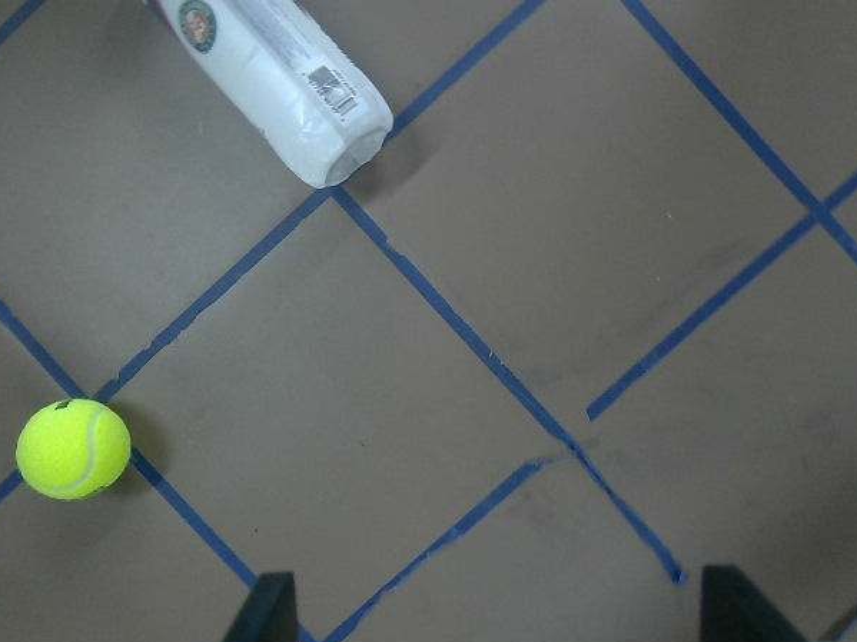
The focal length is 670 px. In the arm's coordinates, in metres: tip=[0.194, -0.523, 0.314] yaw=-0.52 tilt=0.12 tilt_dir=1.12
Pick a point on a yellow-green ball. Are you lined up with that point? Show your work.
Yellow-green ball: at (75, 442)
Going straight down, the gripper lands at: (470, 431)
Error right in the picture ≈ -0.253 m
Error up in the picture ≈ 0.006 m
Picture right, in the arm's axes = (cos(yaw), sin(yaw)) = (cos(-0.52), sin(-0.52)) = (0.868, -0.497)
Picture up, in the arm's axes = (-sin(yaw), cos(yaw)) = (0.497, 0.868)
Move = error right · picture right + error up · picture up = -0.253 · (0.868, -0.497) + 0.006 · (0.497, 0.868) = (-0.217, 0.131) m
New position = tip + move = (0.194, -0.523) + (-0.217, 0.131) = (-0.023, -0.392) m
Distance to move = √((-0.217)² + 0.131²) = 0.253 m
Lined up (within 0.02 m)? 0.253 ≥ 0.02, so no
